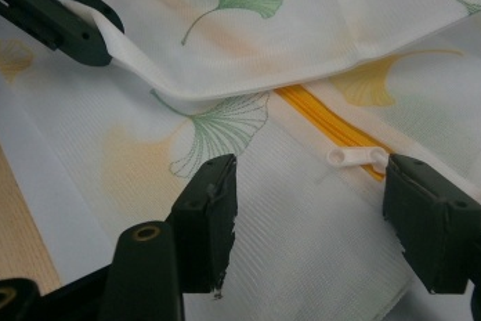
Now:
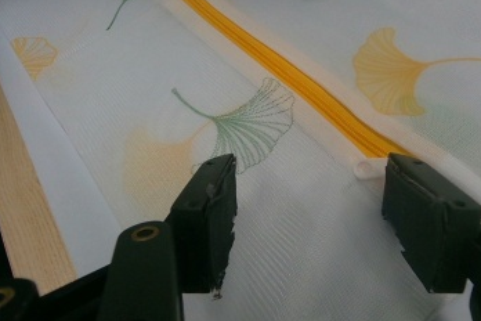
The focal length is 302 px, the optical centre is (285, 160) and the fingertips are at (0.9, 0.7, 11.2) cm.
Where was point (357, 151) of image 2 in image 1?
[329, 142]
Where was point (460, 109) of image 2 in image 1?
[428, 99]
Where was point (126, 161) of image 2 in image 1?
[104, 160]
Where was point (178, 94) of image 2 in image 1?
[157, 95]
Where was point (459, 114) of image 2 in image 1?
[427, 103]
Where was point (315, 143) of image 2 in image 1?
[290, 136]
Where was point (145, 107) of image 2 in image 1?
[123, 108]
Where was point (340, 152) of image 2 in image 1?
[313, 143]
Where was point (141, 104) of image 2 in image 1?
[119, 105]
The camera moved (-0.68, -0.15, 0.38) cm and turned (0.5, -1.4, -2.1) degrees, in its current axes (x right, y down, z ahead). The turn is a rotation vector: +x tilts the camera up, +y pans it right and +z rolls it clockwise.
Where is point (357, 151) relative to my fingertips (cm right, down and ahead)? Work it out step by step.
Same point in image 1: (329, 142)
Lens distortion: small
With the camera's turn undone = (329, 142) rotated by (-0.5, 1.4, 2.1) degrees = (337, 146)
Disparity in x = 337 − 357 = -20 px
Pixels from centre = 337 − 285 = 52 px
Depth = (focal length × move right − pixels from centre × move ahead) / disparity = (302 × (-0.68) − 52 × 0.38) / (-20) = (-205.36 − 19.76) / (-20) = -225.12 / (-20) = 11.3 cm
Right of the camera = (x − centre x) × depth / focal length = (357 − 285) × 11.3 / 302 = 2.7 cm
Down from the camera = (y − centre y) × depth / focal length = (151 − 160) × 11.3 / 302 = -0.3 cm
Offset = (right, down, depth) − fingertips = (2.7, -0.3, 11.3) − (0.9, 0.7, 11.2) = (1.8, -1.0, 0.1) cm
Would the fingertips close on that exact spot? yes
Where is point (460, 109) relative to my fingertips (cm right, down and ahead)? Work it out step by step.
Same point in image 1: (428, 99)
Lens distortion: small
With the camera's turn undone = (428, 99) rotated by (-0.5, 1.4, 2.1) degrees = (439, 106)
Disparity in x = 439 − 460 = -21 px
Pixels from centre = 439 − 285 = 154 px
Depth = (focal length × move right − pixels from centre × move ahead) / disparity = (302 × (-0.68) − 154 × 0.38) / (-21) = (-205.36 − 58.52) / (-21) = -263.88 / (-21) = 12.6 cm
Right of the camera = (x − centre x) × depth / focal length = (460 − 285) × 12.6 / 302 = 7.3 cm
Down from the camera = (y − centre y) × depth / focal length = (109 − 160) × 12.6 / 302 = -2.1 cm
Offset = (right, down, depth) − fingertips = (7.3, -2.1, 12.6) − (0.9, 0.7, 11.2) = (6.4, -2.8, 1.4) cm
Would the fingertips close on that exact spot? no
